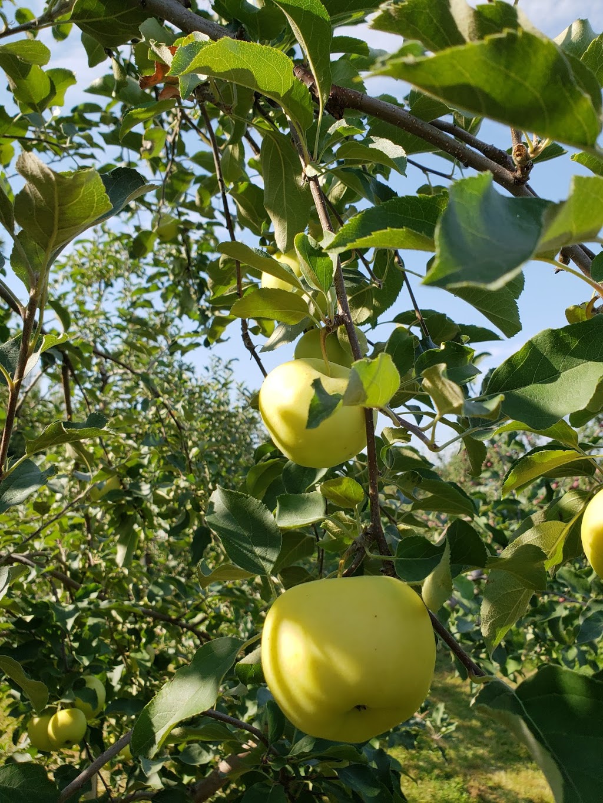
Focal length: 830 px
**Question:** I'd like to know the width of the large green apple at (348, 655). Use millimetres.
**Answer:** 82 mm.

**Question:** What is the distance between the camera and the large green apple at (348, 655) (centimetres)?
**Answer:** 38.6 cm.

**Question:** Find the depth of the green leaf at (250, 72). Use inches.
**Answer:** 16.5 in.

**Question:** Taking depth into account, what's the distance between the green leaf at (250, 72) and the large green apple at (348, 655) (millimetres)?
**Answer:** 289 mm.

